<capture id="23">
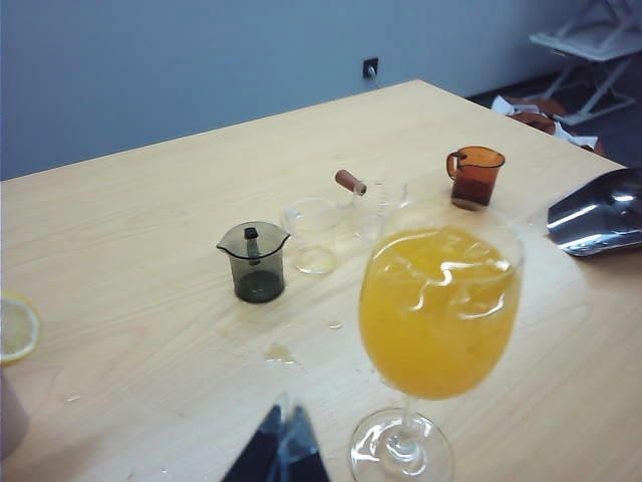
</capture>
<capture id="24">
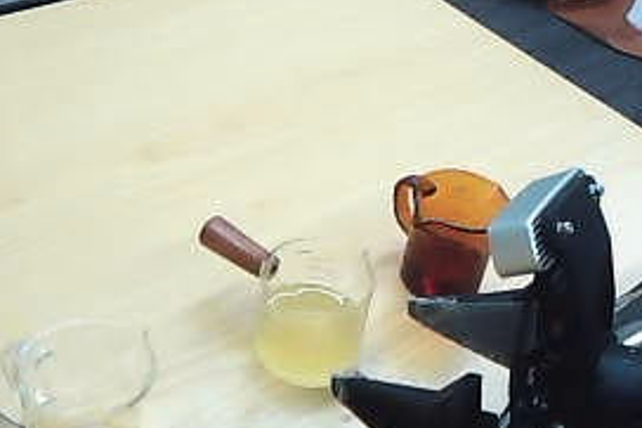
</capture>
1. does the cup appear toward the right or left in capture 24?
Left
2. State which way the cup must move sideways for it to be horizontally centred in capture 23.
Left
